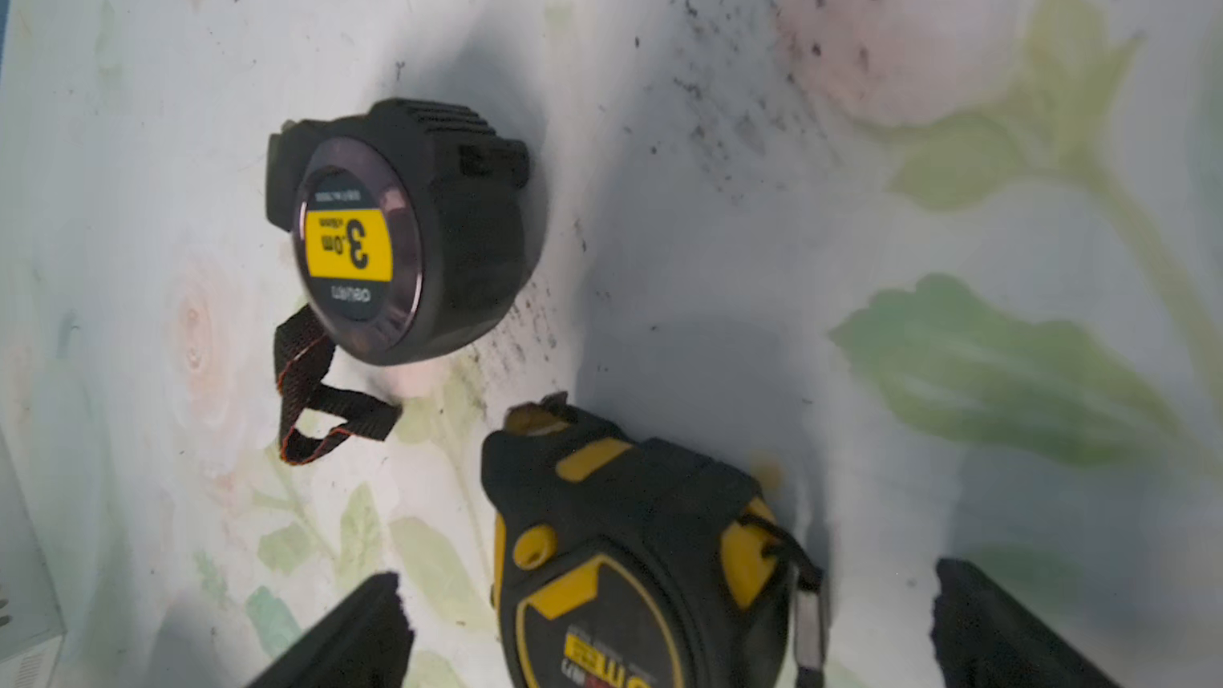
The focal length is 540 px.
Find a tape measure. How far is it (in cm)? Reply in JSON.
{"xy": [645, 558], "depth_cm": 9.5}
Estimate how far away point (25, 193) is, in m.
0.371
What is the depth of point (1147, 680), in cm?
8.8
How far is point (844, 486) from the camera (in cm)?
11.1
